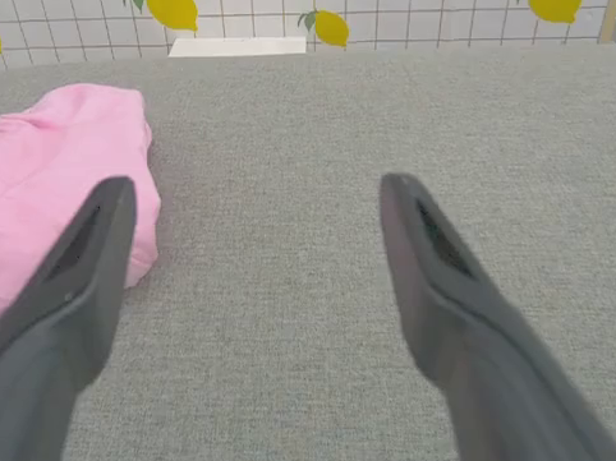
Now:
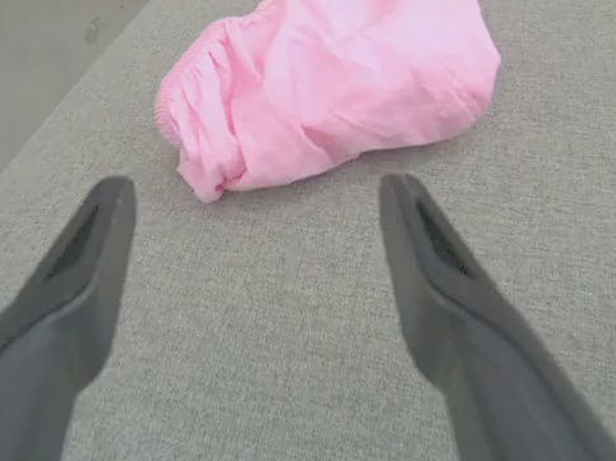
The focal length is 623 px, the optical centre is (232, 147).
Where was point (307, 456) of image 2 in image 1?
out of view
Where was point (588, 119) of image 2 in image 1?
[288, 241]
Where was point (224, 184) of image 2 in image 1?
out of view
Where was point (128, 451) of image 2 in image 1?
out of view
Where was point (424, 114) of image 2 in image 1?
hidden
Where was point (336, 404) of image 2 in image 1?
out of view
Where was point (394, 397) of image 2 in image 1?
out of view
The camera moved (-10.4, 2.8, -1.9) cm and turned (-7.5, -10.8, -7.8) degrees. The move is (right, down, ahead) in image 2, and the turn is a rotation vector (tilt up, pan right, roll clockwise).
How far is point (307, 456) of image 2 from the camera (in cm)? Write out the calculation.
Same point in image 1: out of view, so can't triangulate
Depth by eye ≈ 22.9 cm
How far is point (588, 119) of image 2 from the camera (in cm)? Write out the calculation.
Same point in image 1: (288, 241)
Lens distortion: small
With the camera's turn undone = (288, 241) rotated by (7.5, 10.8, 7.8) degrees = (400, 176)
Shift in x = 400 - 588 = -188 px
Pixels from centre = 400 - 232 = 168 px
Depth = (focal length × move right - pixels from centre × move ahead) / shift = (623 × (-10.4) - 168 × (-1.9)) / (-188) = (-6479.2 - (-319.2)) / (-188) = -6160 / (-188) = 32.8 cm
